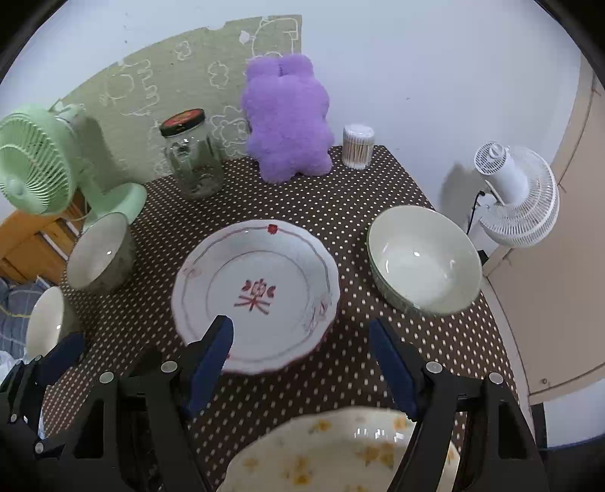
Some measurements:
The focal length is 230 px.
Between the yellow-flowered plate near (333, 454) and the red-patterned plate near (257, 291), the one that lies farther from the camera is the red-patterned plate.
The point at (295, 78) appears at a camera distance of 0.280 metres.
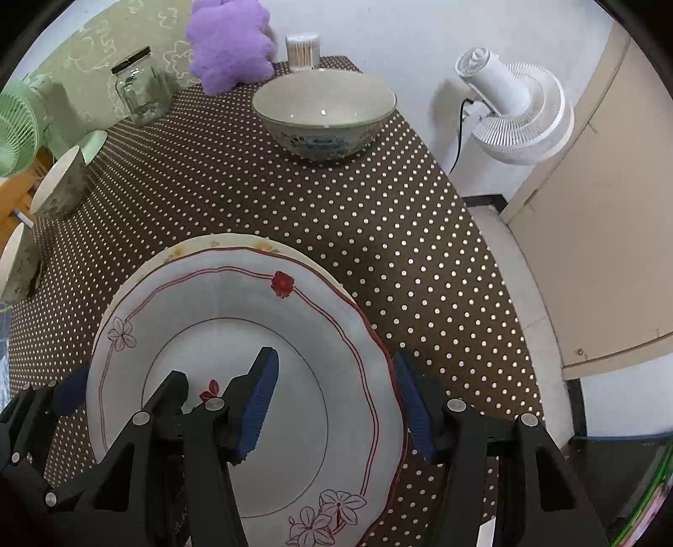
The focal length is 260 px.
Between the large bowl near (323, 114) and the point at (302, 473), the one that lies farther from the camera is the large bowl near (323, 114).
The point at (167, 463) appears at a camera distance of 0.057 metres.
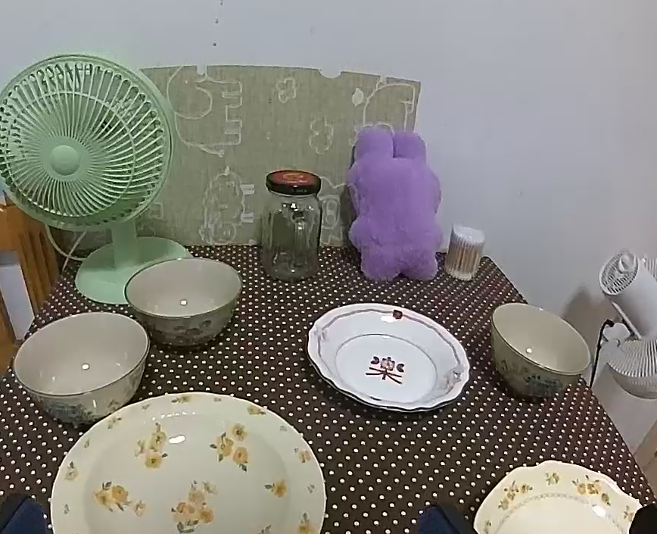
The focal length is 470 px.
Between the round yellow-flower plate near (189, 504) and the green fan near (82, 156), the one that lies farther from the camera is the green fan.
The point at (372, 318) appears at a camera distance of 0.542 metres.
